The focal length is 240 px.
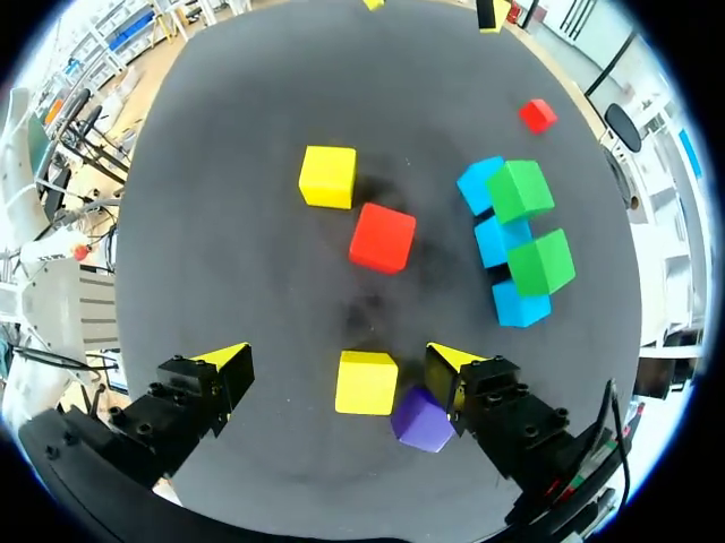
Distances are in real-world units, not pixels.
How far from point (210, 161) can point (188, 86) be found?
168mm

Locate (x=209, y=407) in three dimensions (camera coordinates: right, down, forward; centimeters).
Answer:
(-4.6, 4.8, 5.9)

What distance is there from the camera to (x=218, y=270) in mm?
153

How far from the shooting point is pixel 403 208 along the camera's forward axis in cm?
15.9

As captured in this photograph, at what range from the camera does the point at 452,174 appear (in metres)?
0.16

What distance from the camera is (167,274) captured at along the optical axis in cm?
15.3

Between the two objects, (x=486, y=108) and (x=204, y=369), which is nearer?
(x=204, y=369)

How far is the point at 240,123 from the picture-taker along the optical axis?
0.576 feet

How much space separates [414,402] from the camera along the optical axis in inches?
4.88

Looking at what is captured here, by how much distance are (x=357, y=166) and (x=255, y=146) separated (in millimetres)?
87

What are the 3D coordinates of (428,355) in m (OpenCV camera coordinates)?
(0.038, 0.043, 0.100)

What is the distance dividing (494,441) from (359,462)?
134mm

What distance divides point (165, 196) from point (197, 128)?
0.253ft

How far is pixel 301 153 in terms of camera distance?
0.550 feet

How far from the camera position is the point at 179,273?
0.15 meters

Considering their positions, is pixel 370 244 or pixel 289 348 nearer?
pixel 370 244

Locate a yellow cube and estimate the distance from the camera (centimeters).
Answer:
(365,381), 11.1 centimeters

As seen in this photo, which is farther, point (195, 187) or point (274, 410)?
point (195, 187)
